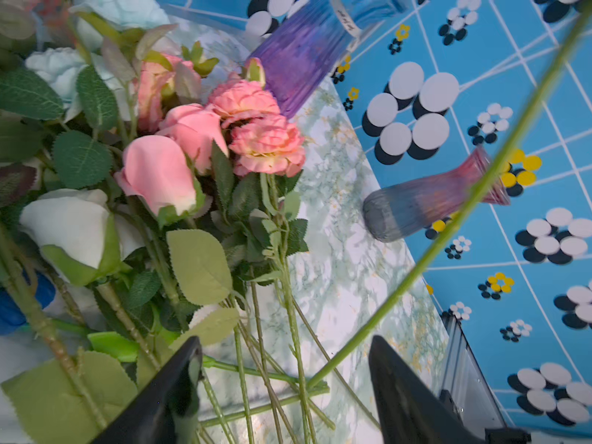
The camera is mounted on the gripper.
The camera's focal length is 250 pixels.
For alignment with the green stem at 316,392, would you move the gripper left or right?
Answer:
right
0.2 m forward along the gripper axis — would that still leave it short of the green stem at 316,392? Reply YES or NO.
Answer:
NO
